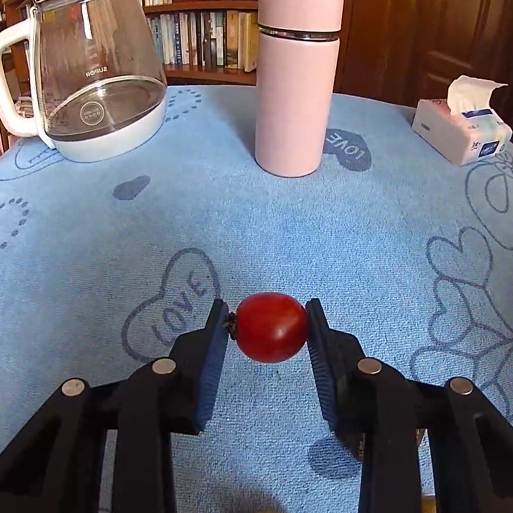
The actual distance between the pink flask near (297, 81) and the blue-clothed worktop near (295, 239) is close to 11.9 cm.
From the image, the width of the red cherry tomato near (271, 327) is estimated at 3.0 cm.
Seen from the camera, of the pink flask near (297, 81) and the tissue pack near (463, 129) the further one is the tissue pack.
